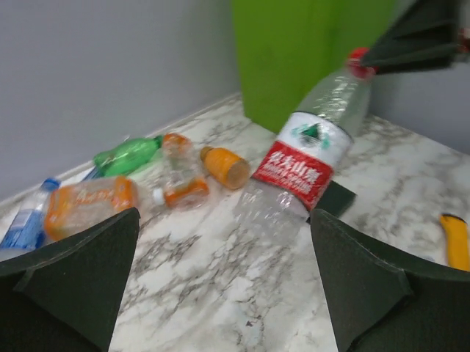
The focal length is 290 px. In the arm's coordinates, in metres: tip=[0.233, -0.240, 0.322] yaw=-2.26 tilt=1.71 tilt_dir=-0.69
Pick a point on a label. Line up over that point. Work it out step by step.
Label: pixel (311, 146)
Going straight down, the gripper lands: below the picture
Gap right in the picture ≈ 0.073 m
Gap up in the picture ≈ 0.124 m
Picture right, in the arm's axes = (cos(yaw), sin(yaw)) = (cos(-2.26), sin(-2.26)) = (-0.636, -0.772)
Picture up, in the arm's axes = (-sin(yaw), cos(yaw)) = (0.772, -0.636)
Move = gap right · picture right + gap up · picture up = 0.073 · (-0.636, -0.772) + 0.124 · (0.772, -0.636) = (0.049, -0.135) m
New position = tip + move = (0.233, -0.240) + (0.049, -0.135) = (0.282, -0.375) m
Length of the move = √(0.049² + (-0.135)²) = 0.144 m
Lined up to begin with (within 0.02 m)? 0.144 ≥ 0.02, so no
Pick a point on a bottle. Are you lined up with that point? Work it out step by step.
Bottle: pixel (229, 169)
Going straight down, the gripper lands: below the picture
Gap right in the picture ≈ -0.022 m
Gap up in the picture ≈ 0.318 m
Picture right, in the arm's axes = (cos(yaw), sin(yaw)) = (cos(-2.26), sin(-2.26)) = (-0.636, -0.772)
Picture up, in the arm's axes = (-sin(yaw), cos(yaw)) = (0.772, -0.636)
Move = gap right · picture right + gap up · picture up = -0.022 · (-0.636, -0.772) + 0.318 · (0.772, -0.636) = (0.259, -0.185) m
New position = tip + move = (0.233, -0.240) + (0.259, -0.185) = (0.492, -0.425) m
Length of the move = √(0.259² + (-0.185)²) = 0.318 m
Lined up (within 0.02 m)? 0.318 ≥ 0.02, so no
